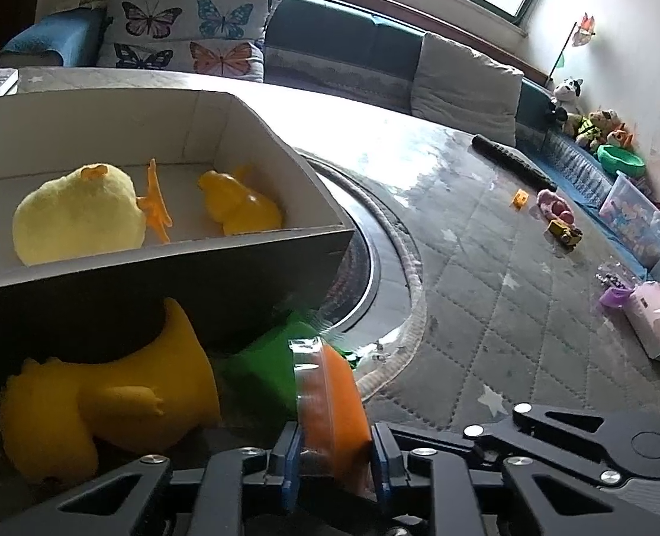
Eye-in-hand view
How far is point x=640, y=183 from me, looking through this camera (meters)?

1.76 m.

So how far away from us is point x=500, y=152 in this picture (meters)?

0.69 m.

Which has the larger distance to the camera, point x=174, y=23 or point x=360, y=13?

Point x=360, y=13.

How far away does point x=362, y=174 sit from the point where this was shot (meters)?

0.46 m.

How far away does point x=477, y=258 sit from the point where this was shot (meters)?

0.40 m.

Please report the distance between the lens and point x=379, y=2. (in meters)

2.01 m.

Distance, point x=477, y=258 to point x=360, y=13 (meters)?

1.77 m.

